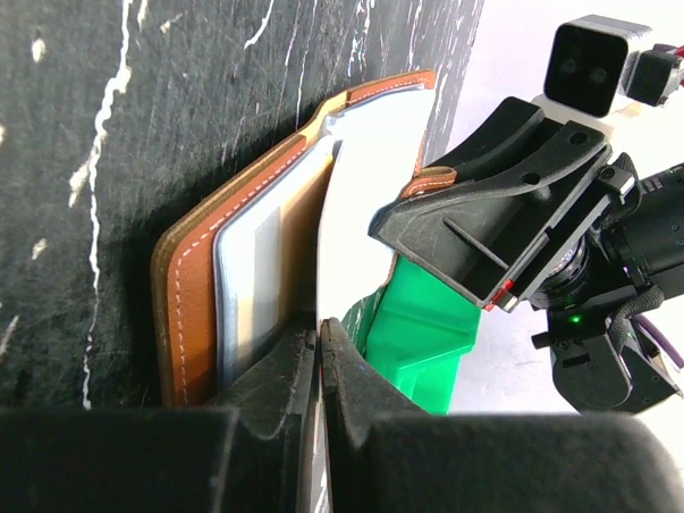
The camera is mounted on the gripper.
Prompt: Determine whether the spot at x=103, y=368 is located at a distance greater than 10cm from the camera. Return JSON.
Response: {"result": false}

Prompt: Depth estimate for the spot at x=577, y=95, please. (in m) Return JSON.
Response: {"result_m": 0.269}

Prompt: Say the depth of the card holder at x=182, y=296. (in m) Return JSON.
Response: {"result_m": 0.083}

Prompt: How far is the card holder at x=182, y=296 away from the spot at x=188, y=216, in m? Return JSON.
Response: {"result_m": 0.015}

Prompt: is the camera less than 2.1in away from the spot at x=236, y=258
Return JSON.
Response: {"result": false}

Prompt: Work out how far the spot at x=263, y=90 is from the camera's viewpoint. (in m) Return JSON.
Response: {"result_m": 0.108}

